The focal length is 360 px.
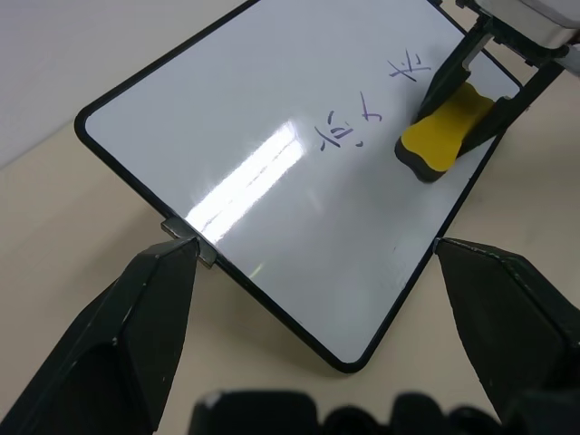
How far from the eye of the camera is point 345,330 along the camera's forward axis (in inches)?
7.25

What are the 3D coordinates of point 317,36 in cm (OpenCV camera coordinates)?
(1.8, -11.8, 22.9)

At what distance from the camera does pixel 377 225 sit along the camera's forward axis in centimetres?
20.6

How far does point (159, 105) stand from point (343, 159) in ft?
0.341

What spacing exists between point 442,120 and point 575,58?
0.231 ft

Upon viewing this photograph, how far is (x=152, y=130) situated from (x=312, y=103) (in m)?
0.093

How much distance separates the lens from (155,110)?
179 millimetres

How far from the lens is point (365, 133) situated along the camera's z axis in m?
0.220

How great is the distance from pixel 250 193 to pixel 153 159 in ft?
0.165

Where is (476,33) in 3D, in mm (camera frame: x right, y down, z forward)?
(112, -111, 212)

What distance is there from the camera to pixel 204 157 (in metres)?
0.183

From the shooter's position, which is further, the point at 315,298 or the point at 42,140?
the point at 42,140

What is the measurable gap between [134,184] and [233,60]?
9.2 cm

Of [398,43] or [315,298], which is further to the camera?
[398,43]

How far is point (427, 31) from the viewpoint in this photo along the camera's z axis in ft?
0.873

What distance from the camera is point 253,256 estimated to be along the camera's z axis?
0.180 metres

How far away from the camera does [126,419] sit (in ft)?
0.213

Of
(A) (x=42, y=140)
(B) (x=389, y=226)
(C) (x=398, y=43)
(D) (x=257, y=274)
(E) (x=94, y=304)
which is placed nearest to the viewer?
(E) (x=94, y=304)

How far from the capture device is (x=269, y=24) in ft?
0.717

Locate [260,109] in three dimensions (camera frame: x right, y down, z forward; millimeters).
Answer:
(-16, -62, 201)

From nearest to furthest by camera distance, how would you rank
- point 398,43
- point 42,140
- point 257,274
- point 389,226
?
point 257,274, point 389,226, point 398,43, point 42,140

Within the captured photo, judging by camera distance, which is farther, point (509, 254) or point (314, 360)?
point (314, 360)

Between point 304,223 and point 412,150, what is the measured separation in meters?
0.087
